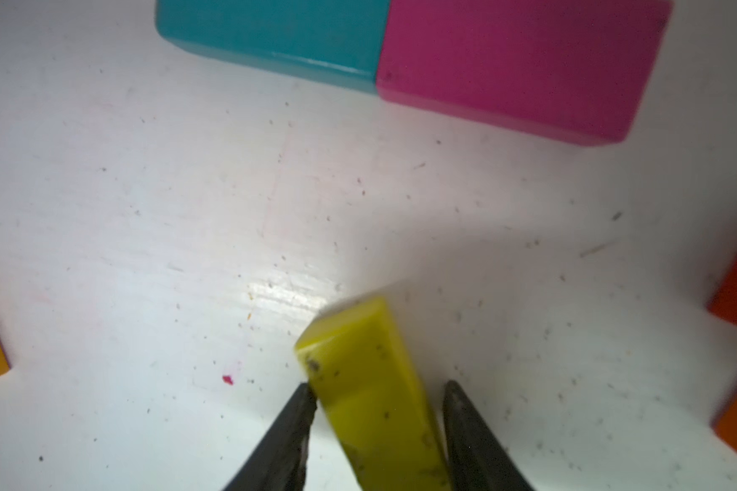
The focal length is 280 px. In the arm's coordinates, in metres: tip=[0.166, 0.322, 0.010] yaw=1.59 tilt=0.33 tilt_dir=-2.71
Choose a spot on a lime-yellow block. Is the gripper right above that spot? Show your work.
Lime-yellow block: pixel (361, 357)
Spot straight below the gripper: (372, 398)
Gap right in the image ≈ -0.002 m
Gap up in the image ≈ 0.022 m
Image right, in the arm's axes = (cos(yaw), sin(yaw)) = (cos(1.59), sin(1.59)) = (-0.019, 1.000)
Image up, in the arm's axes = (-sin(yaw), cos(yaw)) = (-1.000, -0.019)
Move = gap right · image right + gap up · image up = -0.002 · (-0.019, 1.000) + 0.022 · (-1.000, -0.019) = (-0.022, -0.002) m
Target = tip + move = (0.166, 0.322) + (-0.022, -0.002) = (0.144, 0.320) m
Length of the move = √((-0.022)² + (-0.002)²) = 0.022 m
Lined up (within 0.02 m)? 0.022 ≥ 0.02, so no
